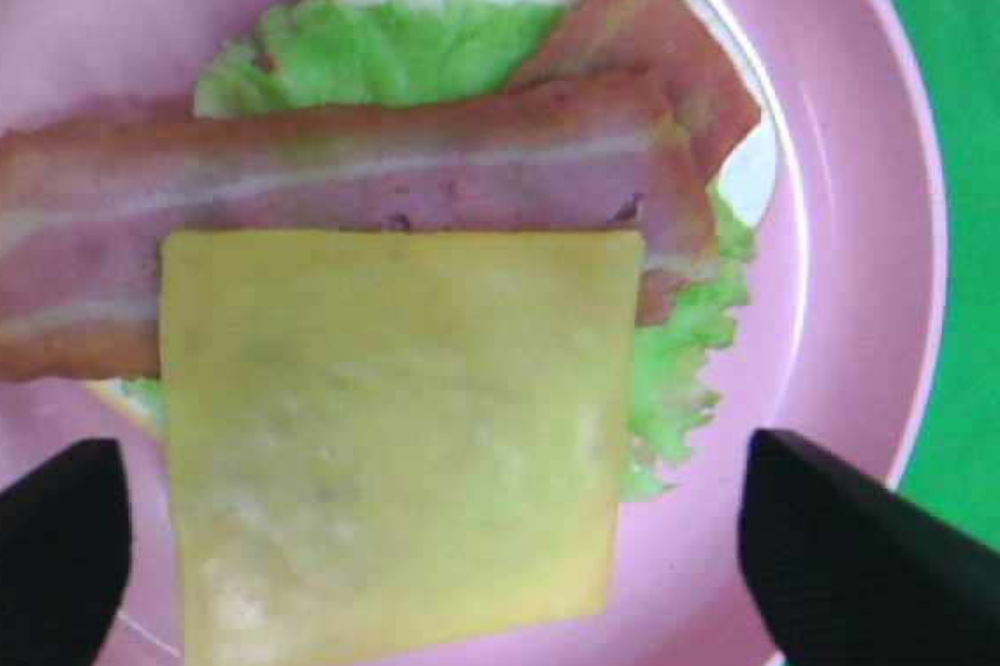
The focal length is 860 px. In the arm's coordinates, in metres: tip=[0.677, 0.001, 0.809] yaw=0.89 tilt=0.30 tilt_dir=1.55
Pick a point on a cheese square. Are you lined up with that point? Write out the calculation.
Cheese square: at (396, 403)
Going straight down, the gripper lands at: (398, 434)
Offset right in the picture ≈ 0.000 m
Offset up in the picture ≈ 0.005 m
Picture right, in the arm's axes = (cos(yaw), sin(yaw)) = (cos(0.89), sin(0.89)) = (0.629, 0.777)
Picture up, in the arm's axes = (-sin(yaw), cos(yaw)) = (-0.777, 0.629)
Move = offset right * picture right + offset up * picture up = 0.000 * (0.629, 0.777) + 0.005 * (-0.777, 0.629) = (-0.004, 0.003) m
Goal = tip + move = (0.677, 0.001) + (-0.004, 0.003) = (0.673, 0.004) m
Length of the move = sqrt((-0.004)^2 + 0.003^2) = 0.005 m
Lined up (within 0.02 m)? 0.005 < 0.02, so yes
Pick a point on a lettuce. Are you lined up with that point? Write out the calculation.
Lettuce: at (315, 51)
Going straight down, the gripper lands at: (398, 434)
Offset right in the picture ≈ -0.010 m
Offset up in the picture ≈ 0.063 m
Picture right, in the arm's axes = (cos(yaw), sin(yaw)) = (cos(0.89), sin(0.89)) = (0.629, 0.777)
Picture up, in the arm's axes = (-sin(yaw), cos(yaw)) = (-0.777, 0.629)
Move = offset right * picture right + offset up * picture up = -0.010 * (0.629, 0.777) + 0.063 * (-0.777, 0.629) = (-0.055, 0.032) m
Goal = tip + move = (0.677, 0.001) + (-0.055, 0.032) = (0.622, 0.033) m
Length of the move = sqrt((-0.055)^2 + 0.032^2) = 0.064 m
Lined up (within 0.02 m)? 0.064 >= 0.02, so no
